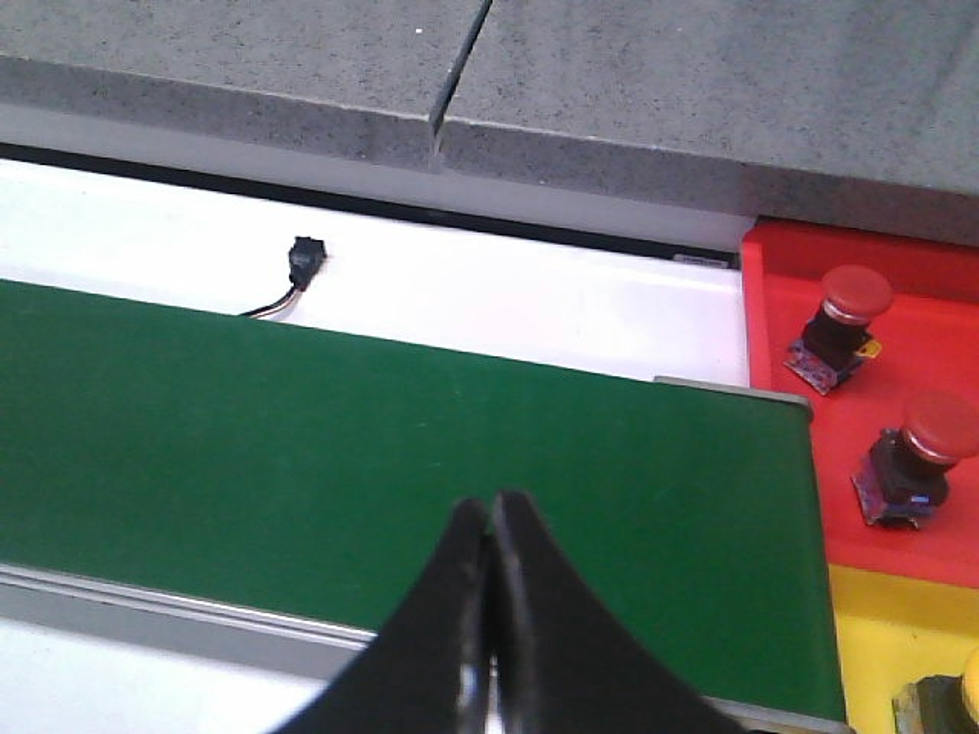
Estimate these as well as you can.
Q: What advance is still needed to bring the fingertips level with the green belt at (383, 459)?
A: around 20.8 centimetres
Q: What advance is still needed to bring the fingertips level with the yellow tray at (897, 643)?
A: around 19.8 centimetres
Q: Is the green belt at (383, 459) on the left or right of the gripper as seen in the photo?
A: left
Q: Which way should the end effector shift to line up with the yellow tray at (897, 643), left or right?
A: right
Q: How much up or down, in gripper terms, separates the jaws' aim from the yellow tray at (897, 643)?
A: down 19.1 centimetres
